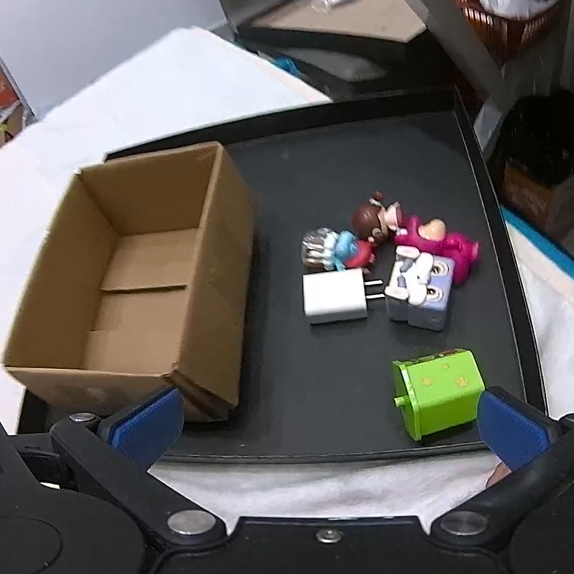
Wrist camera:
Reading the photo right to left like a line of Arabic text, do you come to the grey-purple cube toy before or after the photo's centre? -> Before
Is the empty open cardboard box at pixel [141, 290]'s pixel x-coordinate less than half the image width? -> Yes
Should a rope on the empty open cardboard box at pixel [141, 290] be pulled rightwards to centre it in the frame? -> Yes
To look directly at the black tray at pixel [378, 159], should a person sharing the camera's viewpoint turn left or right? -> Right
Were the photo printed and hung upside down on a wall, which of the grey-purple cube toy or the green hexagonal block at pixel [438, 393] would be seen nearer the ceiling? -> The green hexagonal block
